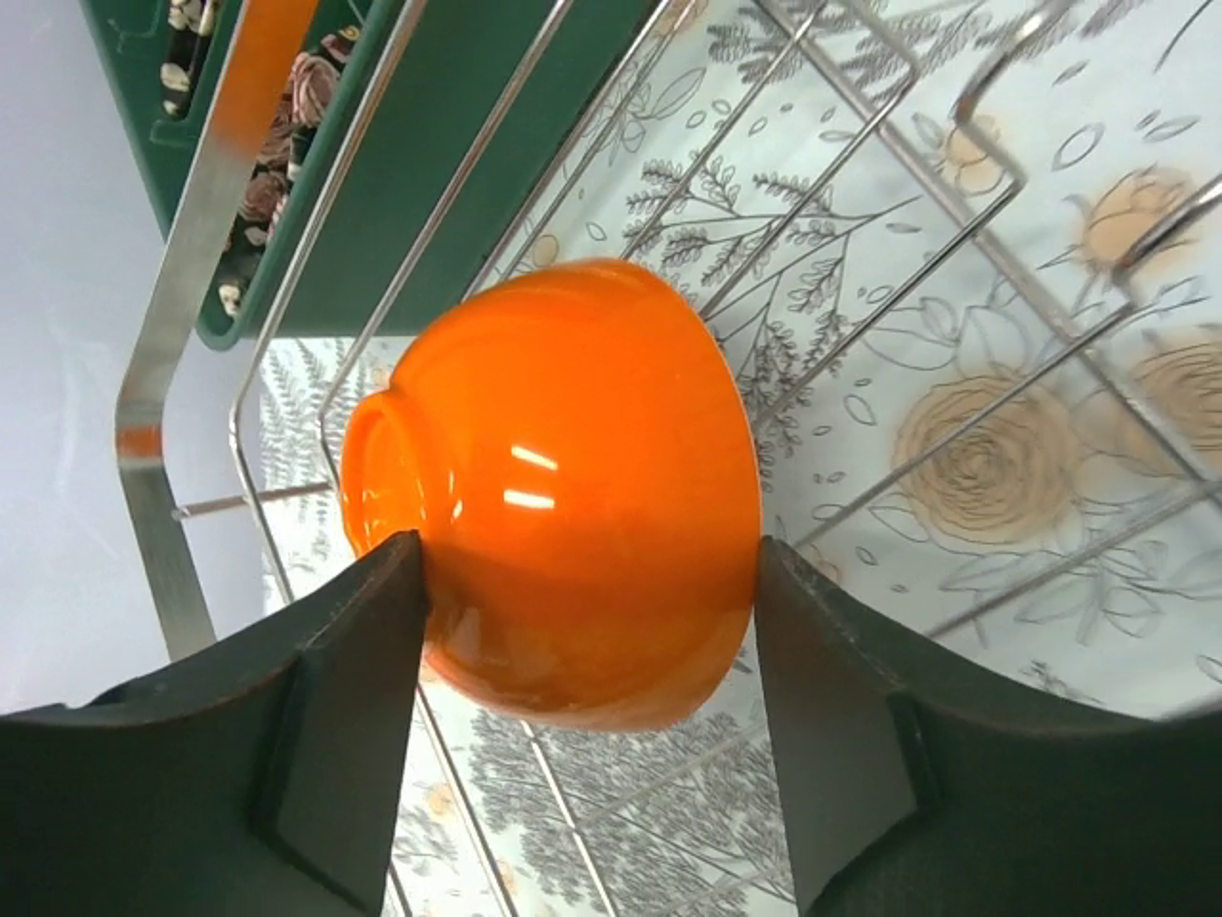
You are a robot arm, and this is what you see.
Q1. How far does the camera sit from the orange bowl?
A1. 0.128 m

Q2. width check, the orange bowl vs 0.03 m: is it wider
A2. yes

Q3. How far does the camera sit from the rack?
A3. 0.162 m

